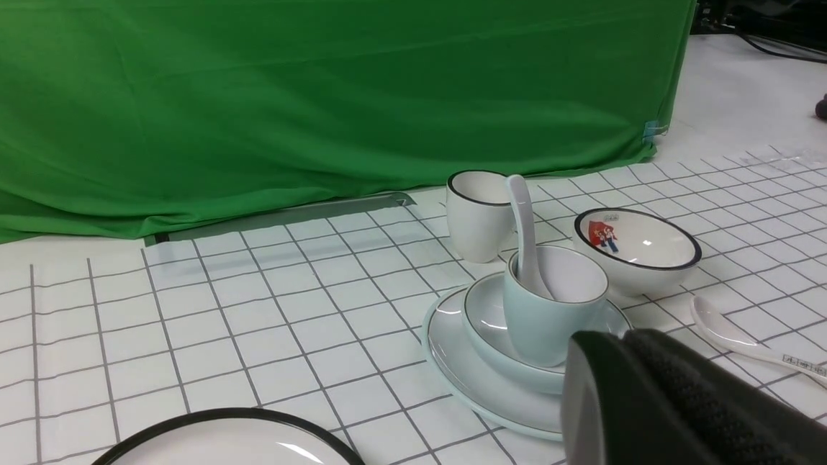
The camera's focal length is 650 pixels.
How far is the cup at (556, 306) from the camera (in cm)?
46.0
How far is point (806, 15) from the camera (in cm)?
158.2
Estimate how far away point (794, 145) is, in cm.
102.7
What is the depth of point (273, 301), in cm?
56.9
